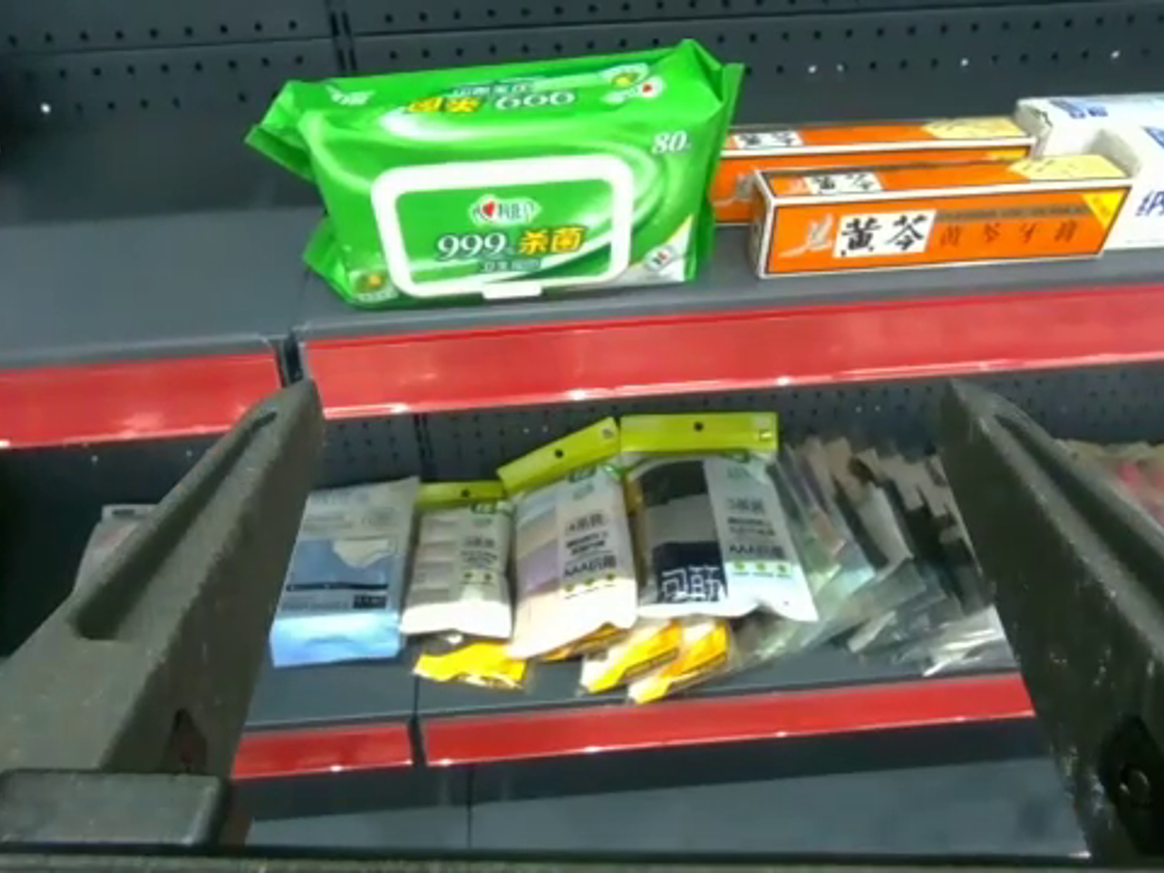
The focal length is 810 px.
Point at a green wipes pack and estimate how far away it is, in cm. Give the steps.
Pixel: (493, 197)
Endpoints: (491, 66), (515, 298)
Size in the image = √((515 − 491)² + (298 − 66)²) = 233 px
Actual size ≈ 10.7 cm
Distance = focal length × actual size / size in the image = 810 × 10.7 / 233 = 37.2 cm
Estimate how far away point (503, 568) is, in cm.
76.6
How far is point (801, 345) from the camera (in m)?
0.41
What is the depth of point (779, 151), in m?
0.44
